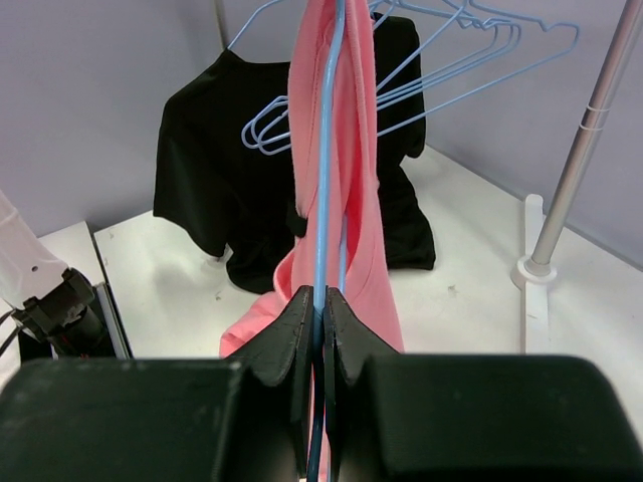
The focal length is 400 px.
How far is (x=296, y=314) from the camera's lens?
110 mm

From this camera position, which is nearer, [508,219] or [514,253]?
[514,253]

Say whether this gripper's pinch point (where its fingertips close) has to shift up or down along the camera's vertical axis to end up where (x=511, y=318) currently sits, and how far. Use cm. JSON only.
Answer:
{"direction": "down", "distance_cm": 9.1}

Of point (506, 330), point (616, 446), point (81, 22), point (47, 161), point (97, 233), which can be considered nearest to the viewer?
point (616, 446)

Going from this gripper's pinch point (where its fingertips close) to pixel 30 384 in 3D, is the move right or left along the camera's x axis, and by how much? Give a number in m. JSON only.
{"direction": "left", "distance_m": 0.024}

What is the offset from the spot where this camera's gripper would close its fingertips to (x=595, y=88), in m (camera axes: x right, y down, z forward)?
(0.290, -0.178, 0.260)

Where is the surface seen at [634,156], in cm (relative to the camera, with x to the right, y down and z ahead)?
(46.6, -12.3, 57.6)

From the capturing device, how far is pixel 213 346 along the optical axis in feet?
1.81

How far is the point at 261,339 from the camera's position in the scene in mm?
92

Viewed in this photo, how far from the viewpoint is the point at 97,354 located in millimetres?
541

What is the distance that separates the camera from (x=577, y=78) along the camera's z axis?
598 mm

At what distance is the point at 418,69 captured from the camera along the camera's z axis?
2.075ft

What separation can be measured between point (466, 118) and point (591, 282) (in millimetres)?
395

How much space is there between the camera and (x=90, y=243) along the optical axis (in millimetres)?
710

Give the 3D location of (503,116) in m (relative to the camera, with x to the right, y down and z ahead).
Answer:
(0.347, -0.228, 0.733)

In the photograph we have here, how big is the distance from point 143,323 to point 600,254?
0.72 m

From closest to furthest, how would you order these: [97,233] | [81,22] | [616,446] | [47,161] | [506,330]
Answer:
[616,446] → [506,330] → [81,22] → [47,161] → [97,233]

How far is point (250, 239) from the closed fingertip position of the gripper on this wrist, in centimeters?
50.3

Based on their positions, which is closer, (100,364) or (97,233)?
(100,364)

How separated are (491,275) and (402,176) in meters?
0.24

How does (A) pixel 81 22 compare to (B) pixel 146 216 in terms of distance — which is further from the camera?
(B) pixel 146 216

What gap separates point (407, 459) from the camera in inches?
1.31

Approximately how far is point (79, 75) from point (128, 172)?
185mm

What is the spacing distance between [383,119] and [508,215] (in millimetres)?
292

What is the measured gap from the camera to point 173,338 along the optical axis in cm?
56.2

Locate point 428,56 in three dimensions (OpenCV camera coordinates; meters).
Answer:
(0.232, -0.384, 0.825)

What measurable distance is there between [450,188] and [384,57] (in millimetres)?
308
